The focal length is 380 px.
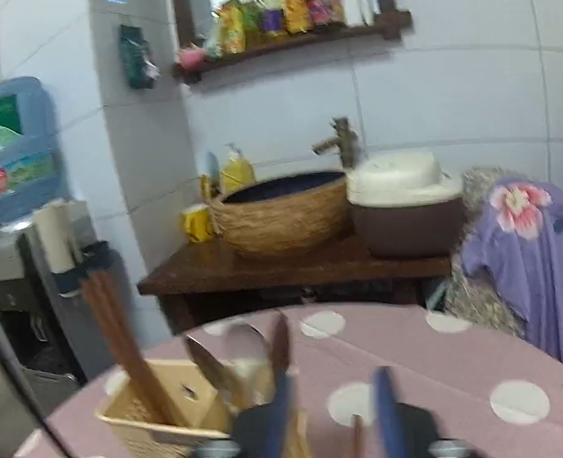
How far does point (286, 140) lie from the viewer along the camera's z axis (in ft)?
3.953

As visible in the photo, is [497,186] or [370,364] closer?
[370,364]

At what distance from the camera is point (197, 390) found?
0.916 feet

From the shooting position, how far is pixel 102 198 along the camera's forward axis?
0.995 meters

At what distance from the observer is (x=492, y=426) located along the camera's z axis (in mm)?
295

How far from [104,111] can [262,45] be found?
0.485 metres

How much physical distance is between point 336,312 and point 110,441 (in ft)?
1.303

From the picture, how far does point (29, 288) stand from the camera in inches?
31.81

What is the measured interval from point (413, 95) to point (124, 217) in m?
0.902

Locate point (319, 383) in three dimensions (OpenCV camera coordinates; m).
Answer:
(0.045, 0.190, 0.438)

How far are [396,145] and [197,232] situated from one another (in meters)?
0.678

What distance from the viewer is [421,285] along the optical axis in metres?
0.776

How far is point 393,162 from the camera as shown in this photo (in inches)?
29.83

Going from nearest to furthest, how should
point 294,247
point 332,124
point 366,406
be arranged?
point 366,406, point 294,247, point 332,124

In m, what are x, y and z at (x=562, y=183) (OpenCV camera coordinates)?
(0.888, -0.183, 0.963)

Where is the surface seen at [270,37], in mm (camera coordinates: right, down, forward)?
(-48, -579, 1034)

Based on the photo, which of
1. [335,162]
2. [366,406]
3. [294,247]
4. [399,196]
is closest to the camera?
[366,406]

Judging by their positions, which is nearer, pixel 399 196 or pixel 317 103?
pixel 399 196

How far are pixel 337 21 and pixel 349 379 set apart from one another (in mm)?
923

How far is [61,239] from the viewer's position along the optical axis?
2.692 ft

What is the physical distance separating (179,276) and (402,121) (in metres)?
0.779

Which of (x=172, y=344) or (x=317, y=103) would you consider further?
(x=317, y=103)

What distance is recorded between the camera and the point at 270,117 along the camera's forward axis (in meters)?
1.196
